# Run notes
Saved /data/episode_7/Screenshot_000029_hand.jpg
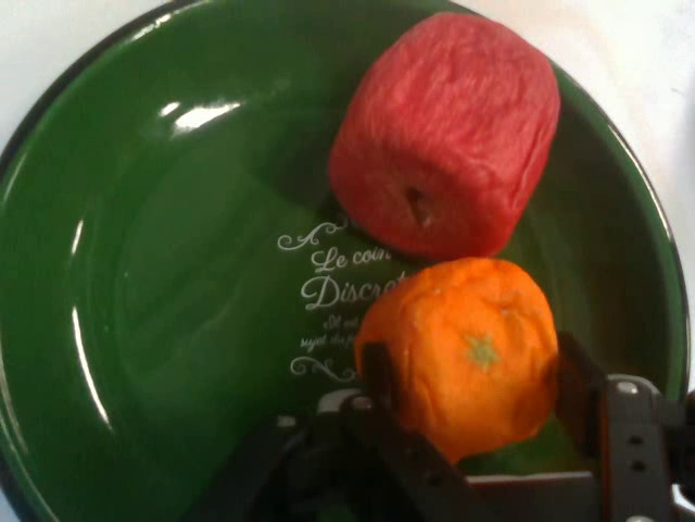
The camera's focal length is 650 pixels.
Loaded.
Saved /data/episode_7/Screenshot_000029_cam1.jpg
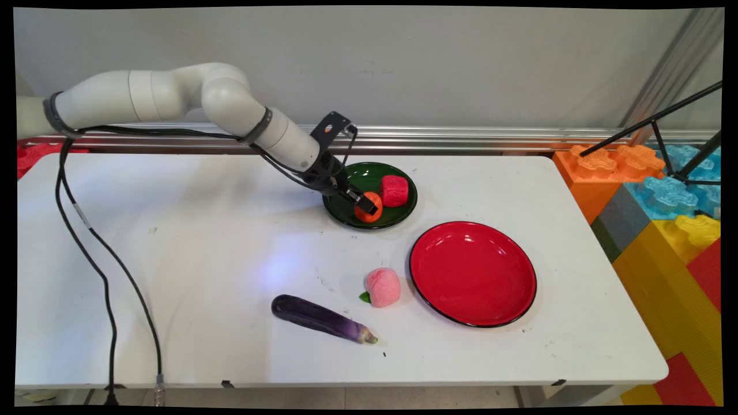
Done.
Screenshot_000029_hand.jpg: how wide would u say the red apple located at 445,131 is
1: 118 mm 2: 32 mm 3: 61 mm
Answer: 3
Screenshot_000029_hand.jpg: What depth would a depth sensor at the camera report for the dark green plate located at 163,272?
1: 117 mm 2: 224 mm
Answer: 2
